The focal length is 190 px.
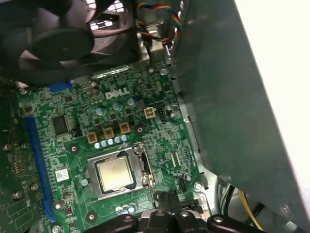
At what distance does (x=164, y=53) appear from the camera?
0.675 ft

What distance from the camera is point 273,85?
0.075m

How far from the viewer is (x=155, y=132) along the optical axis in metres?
0.213

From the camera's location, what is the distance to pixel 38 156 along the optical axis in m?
0.201

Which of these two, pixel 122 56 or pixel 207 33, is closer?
pixel 207 33

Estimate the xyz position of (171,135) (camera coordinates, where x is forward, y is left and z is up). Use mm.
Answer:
(213, -18, -19)

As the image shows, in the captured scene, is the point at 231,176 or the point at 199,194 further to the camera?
the point at 199,194

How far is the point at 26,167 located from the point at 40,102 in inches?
2.82

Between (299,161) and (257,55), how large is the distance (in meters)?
0.044

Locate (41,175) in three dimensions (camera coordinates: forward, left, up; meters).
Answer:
(0.196, 0.117, -0.059)

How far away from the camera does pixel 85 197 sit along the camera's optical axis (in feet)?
0.674

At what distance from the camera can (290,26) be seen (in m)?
0.076

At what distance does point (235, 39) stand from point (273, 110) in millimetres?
36

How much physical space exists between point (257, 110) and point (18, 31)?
13.5cm

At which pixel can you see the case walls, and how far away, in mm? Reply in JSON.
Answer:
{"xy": [228, 97], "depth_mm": 109}

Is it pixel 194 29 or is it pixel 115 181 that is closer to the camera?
pixel 194 29

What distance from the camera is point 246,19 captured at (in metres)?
0.077

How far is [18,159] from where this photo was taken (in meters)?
0.173

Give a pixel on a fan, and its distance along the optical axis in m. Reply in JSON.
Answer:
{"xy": [58, 43], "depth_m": 0.114}
